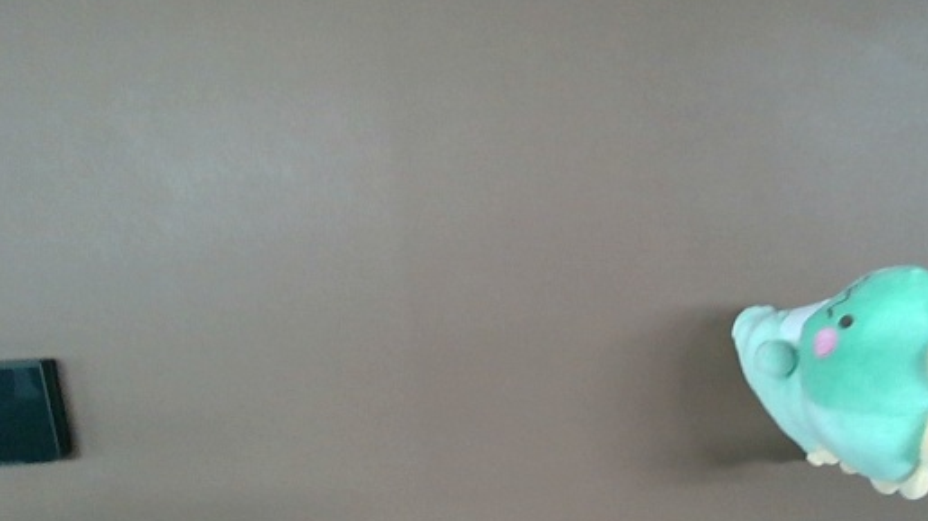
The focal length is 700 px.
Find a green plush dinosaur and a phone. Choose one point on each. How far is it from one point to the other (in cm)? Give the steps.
Green plush dinosaur: pixel (873, 374), depth ~ 38.3 cm
Phone: pixel (15, 411), depth ~ 55.1 cm
Difference across the image ~ 60.3 cm
Depth difference = 55.1 - 38.3 = 16.8 cm
Straight-line distance = sqrt(difference across the image**2 + depth difference**2) = sqrt(60.3**2 + 16.8**2) = 62.6 cm
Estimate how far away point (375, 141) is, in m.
0.525
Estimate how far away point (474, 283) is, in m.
0.543
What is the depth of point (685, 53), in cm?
51.1
